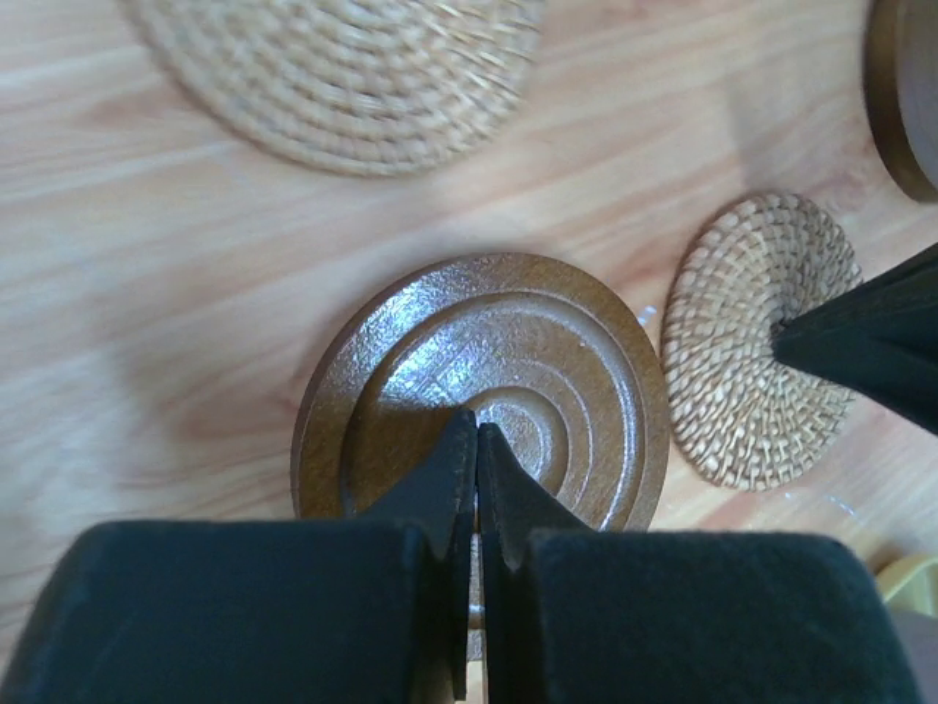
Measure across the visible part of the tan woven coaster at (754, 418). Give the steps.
Physical span ≈ 10.5 cm
Opposite edges: (748, 488), (770, 196)
Apparent span = sqrt((770 - 748)^2 + (488 - 196)^2) = 293 px
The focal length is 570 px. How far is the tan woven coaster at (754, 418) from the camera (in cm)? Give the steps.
Distance = focal length * physical span / apparent span = 570 * 10.5 / 293 = 20.4 cm
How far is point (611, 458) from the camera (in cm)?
16.6
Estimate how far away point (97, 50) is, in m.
0.112
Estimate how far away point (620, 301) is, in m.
0.162
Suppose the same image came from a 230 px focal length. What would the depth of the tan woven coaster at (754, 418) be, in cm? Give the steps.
Distance = focal length * physical span / apparent span = 230 * 10.5 / 293 = 8.2 cm
